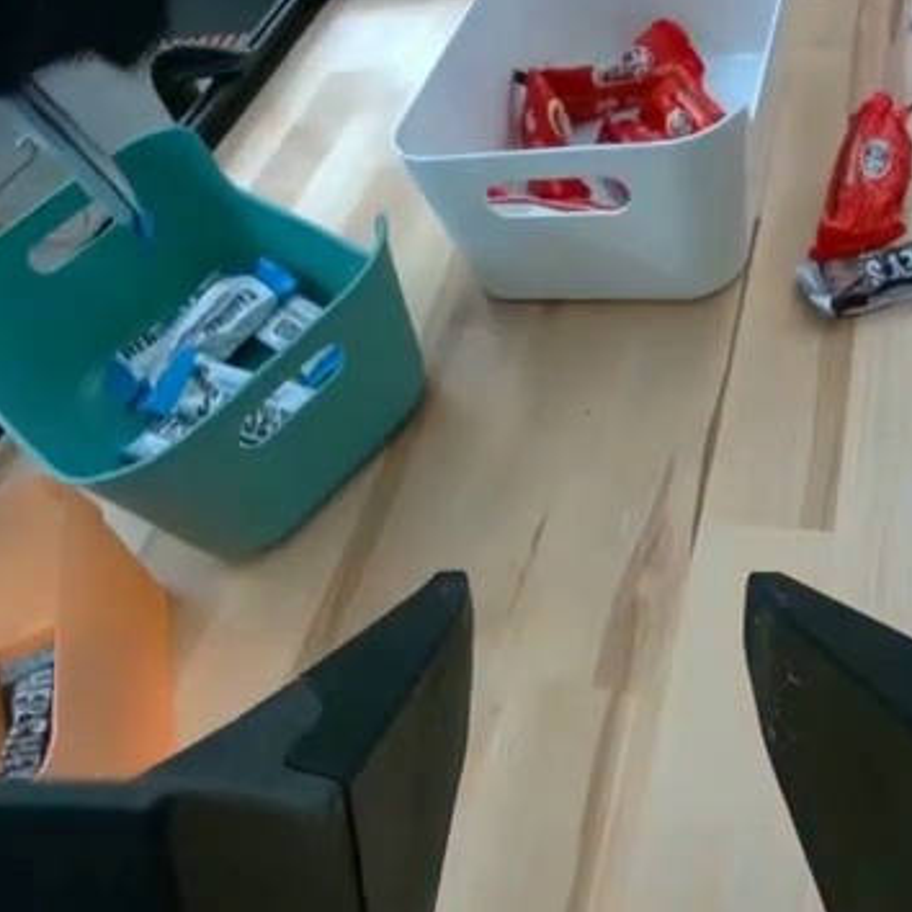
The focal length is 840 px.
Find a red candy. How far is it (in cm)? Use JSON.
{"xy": [864, 225], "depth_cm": 32.3}
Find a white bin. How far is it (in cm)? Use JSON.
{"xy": [663, 248], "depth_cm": 32.0}
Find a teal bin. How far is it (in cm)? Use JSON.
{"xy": [32, 328], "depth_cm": 39.2}
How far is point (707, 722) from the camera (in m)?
0.245
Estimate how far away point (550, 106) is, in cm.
39.5
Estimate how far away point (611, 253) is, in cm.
32.8
